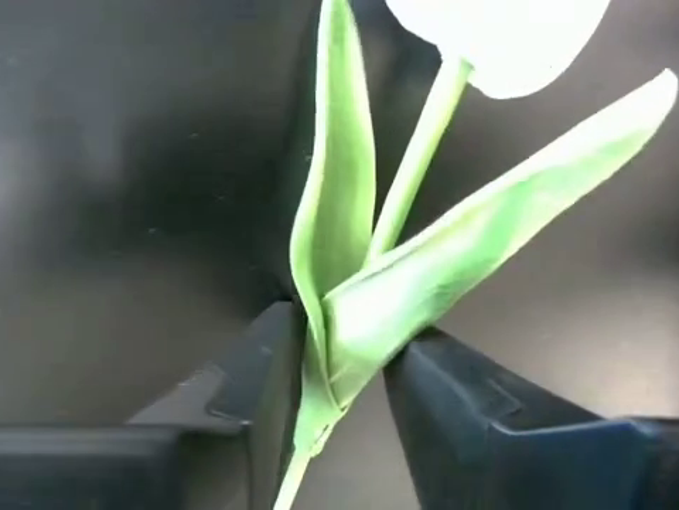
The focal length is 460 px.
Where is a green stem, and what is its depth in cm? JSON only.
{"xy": [449, 85], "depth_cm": 7.2}
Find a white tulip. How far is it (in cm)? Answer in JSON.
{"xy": [518, 37], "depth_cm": 6.9}
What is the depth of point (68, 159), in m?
0.081
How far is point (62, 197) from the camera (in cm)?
8.4
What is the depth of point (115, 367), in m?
0.106
